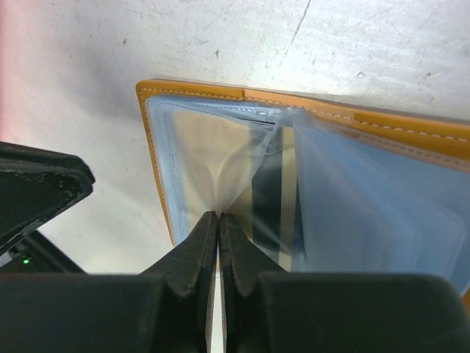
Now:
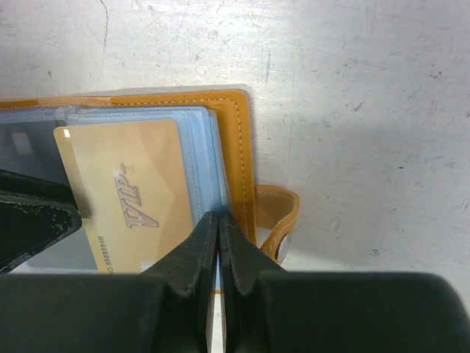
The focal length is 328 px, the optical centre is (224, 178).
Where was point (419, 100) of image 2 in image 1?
out of view
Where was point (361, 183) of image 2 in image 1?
out of view
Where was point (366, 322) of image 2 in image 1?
on the gripper
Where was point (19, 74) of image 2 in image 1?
[183, 46]
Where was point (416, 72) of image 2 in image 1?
out of view
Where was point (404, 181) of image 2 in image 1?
out of view
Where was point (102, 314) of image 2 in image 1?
on the gripper
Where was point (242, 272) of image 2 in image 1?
on the gripper
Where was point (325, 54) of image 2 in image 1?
out of view
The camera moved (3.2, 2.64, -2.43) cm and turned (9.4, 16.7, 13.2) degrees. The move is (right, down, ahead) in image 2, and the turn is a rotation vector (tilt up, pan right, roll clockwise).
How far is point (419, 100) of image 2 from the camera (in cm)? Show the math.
Same point in image 1: out of view, so can't triangulate
Depth ~ 11.3 cm
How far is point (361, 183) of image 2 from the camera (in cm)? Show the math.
Same point in image 1: out of view, so can't triangulate
Depth ~ 13.1 cm
